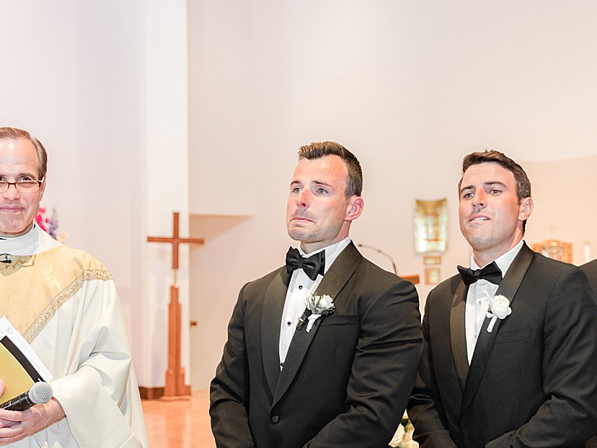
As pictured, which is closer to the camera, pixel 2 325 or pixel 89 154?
pixel 2 325

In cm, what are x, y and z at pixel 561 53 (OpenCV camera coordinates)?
(307, -199, 1045)

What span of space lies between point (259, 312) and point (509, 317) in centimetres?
74

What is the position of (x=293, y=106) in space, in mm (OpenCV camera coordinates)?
(-70, -1534, 11693)

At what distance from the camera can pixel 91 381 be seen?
2543 mm

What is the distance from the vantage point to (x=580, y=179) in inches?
400

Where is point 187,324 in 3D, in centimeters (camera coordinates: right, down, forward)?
(-134, 121, 1055)

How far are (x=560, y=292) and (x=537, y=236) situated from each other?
26.7ft

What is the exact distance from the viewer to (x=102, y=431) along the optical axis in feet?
8.42

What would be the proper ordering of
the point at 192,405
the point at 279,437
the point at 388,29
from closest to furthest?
the point at 279,437 → the point at 192,405 → the point at 388,29

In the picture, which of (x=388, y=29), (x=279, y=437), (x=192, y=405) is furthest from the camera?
(x=388, y=29)

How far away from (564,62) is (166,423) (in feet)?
20.2

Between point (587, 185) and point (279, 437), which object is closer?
point (279, 437)

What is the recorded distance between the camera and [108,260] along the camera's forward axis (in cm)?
1063

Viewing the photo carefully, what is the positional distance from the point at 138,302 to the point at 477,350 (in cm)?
829

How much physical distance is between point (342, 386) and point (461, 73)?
9.14 metres

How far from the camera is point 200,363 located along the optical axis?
12.0m

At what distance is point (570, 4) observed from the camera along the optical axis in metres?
10.4

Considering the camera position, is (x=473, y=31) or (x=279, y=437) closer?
(x=279, y=437)

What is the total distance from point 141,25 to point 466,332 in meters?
8.75

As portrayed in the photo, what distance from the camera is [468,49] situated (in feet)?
36.4

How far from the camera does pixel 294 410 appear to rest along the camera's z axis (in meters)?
2.48

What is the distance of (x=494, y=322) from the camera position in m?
2.60
